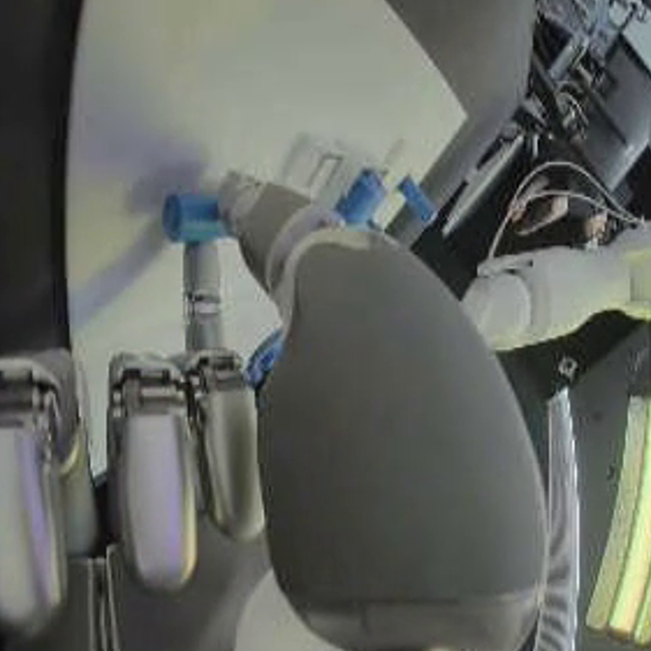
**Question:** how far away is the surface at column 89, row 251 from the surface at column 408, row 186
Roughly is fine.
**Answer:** 27 centimetres

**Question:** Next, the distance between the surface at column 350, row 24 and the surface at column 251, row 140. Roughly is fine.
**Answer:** 6 centimetres

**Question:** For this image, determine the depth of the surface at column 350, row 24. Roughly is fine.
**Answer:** 11 centimetres

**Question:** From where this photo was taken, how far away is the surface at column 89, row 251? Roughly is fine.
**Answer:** 9 centimetres

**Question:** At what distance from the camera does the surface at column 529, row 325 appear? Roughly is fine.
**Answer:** 43 centimetres

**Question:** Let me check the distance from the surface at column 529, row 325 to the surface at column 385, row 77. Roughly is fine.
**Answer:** 41 centimetres

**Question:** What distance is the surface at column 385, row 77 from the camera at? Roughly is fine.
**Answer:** 16 centimetres

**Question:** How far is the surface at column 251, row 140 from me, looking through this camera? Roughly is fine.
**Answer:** 12 centimetres

